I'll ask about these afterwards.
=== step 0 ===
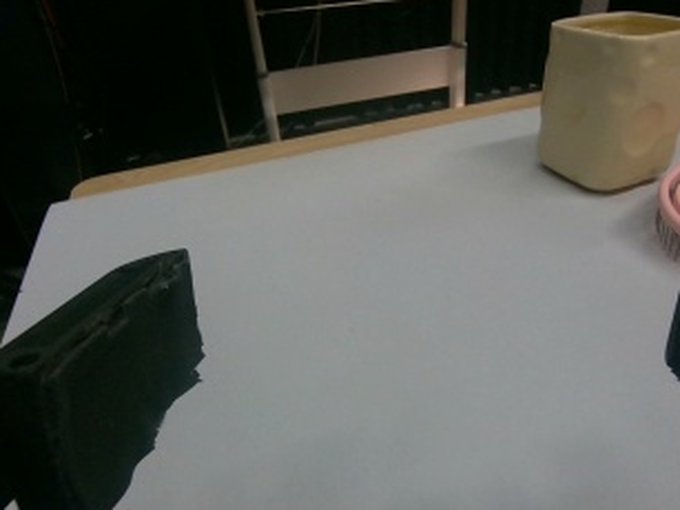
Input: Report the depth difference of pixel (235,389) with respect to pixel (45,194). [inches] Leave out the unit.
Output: -39.5
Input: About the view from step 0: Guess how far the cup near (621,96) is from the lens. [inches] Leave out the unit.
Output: 11.7
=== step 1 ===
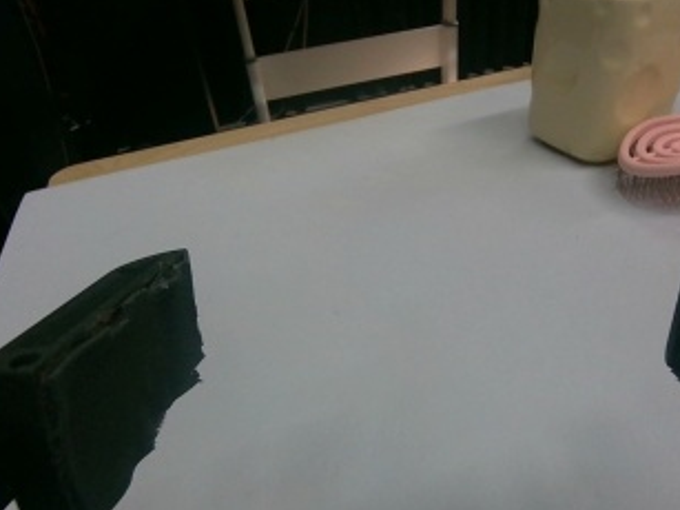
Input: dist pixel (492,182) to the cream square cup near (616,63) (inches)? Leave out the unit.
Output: 4.1
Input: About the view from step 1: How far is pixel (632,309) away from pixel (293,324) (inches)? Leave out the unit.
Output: 6.4
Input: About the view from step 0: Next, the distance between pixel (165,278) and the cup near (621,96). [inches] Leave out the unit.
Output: 12.6
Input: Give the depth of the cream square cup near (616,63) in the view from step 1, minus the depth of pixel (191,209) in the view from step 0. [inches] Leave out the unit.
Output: -4.0
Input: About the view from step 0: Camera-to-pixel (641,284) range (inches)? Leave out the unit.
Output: 10.0
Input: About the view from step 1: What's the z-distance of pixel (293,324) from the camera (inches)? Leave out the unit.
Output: 9.4
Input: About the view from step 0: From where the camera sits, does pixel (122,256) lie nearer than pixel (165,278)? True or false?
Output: false
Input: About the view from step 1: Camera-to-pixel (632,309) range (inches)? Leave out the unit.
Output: 8.4
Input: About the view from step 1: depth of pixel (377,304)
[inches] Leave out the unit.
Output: 9.5
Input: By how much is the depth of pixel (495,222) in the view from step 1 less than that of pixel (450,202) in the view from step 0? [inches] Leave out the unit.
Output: 2.5
